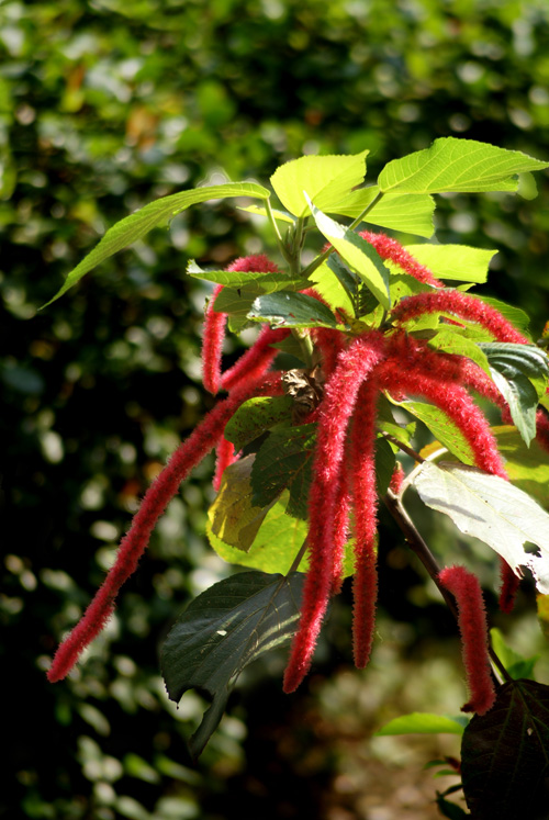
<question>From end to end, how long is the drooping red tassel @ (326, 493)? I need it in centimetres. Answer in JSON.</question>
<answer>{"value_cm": 23.2}</answer>
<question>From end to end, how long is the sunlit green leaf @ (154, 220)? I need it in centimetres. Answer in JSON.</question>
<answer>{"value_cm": 18.3}</answer>
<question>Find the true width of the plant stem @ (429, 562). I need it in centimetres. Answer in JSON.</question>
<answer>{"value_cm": 1.0}</answer>
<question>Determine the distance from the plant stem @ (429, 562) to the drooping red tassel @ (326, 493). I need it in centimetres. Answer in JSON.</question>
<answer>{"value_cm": 18.6}</answer>
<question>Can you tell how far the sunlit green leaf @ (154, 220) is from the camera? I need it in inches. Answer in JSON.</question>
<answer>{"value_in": 32.9}</answer>
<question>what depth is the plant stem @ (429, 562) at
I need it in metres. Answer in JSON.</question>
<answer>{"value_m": 0.862}</answer>
